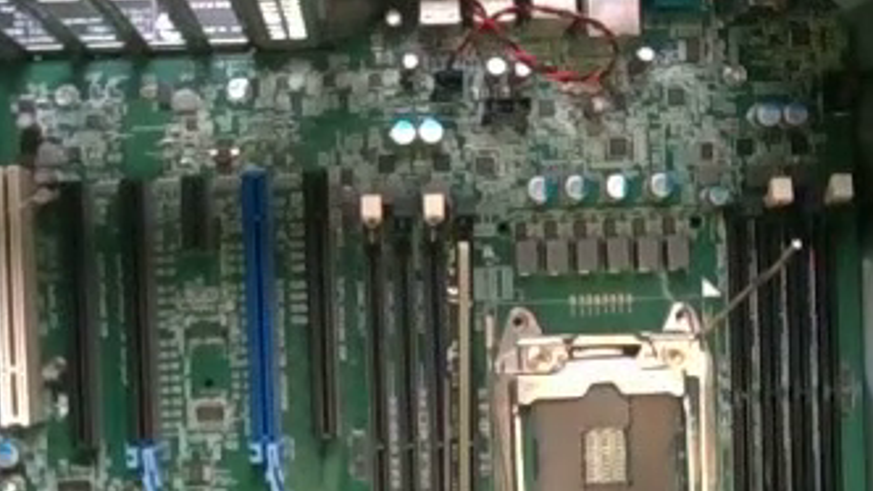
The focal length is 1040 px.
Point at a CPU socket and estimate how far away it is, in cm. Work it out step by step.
Position in the image: (603, 416)
Edges: (497, 457), (712, 450)
Apparent size = sqrt((712 - 497)**2 + (457 - 450)**2) = 215 px
Real size ~ 7.6 cm
Depth = focal length * real size / apparent size = 1040 * 7.6 / 215 = 36.8 cm
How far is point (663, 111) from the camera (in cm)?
36.1
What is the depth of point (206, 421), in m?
0.359
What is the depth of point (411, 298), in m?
0.359
